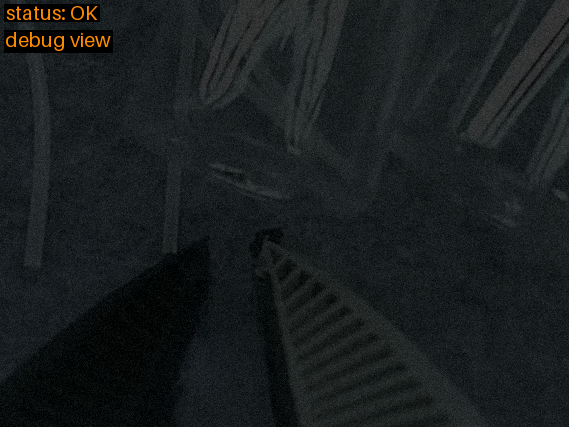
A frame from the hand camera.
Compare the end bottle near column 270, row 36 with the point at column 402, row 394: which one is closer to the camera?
The point at column 402, row 394.
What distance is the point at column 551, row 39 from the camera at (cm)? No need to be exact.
13 cm.
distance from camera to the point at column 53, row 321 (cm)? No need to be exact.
14 cm.
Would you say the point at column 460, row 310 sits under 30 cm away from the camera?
Yes.
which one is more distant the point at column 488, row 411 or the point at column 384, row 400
The point at column 488, row 411.
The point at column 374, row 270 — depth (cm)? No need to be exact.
13 cm.
